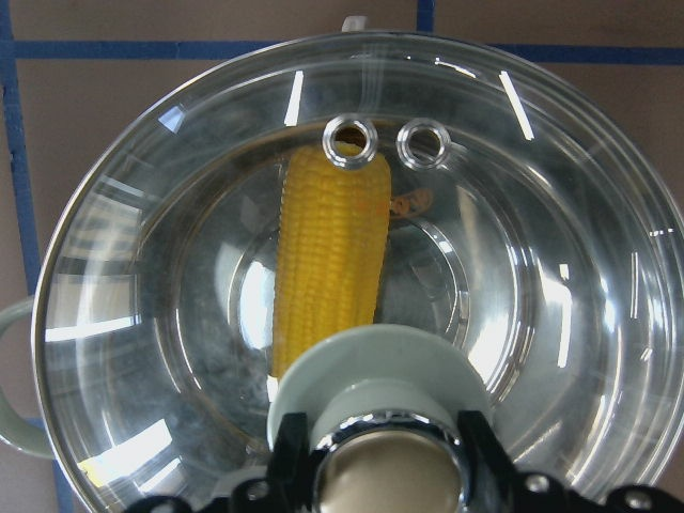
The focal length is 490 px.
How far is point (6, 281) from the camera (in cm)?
30.9
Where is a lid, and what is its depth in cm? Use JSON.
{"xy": [532, 248], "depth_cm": 24.4}
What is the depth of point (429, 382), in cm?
14.8
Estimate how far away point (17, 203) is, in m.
0.299
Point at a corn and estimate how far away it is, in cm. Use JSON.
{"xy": [333, 208], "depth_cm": 21.2}
